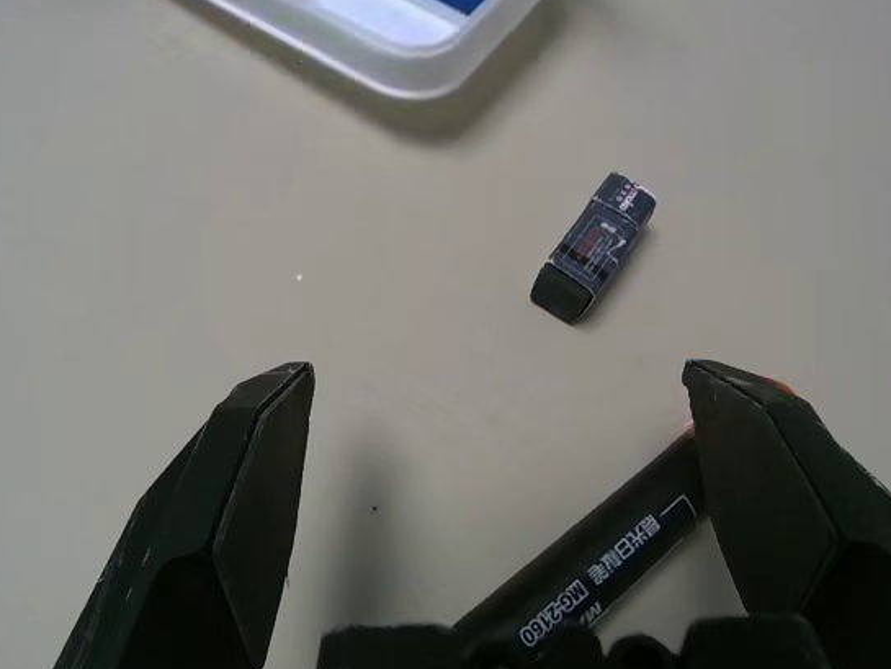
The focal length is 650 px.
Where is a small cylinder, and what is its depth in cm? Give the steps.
Location: (604, 558)
Endpoints: (572, 528), (624, 591)
Apparent size = √((624 - 572)² + (591 - 528)²) = 82 px
Actual size ≈ 1.7 cm
Depth = focal length · actual size / apparent size = 650 · 1.7 / 82 = 13.5 cm
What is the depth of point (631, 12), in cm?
22.1
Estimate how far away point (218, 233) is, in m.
0.171
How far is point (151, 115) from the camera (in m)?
0.180
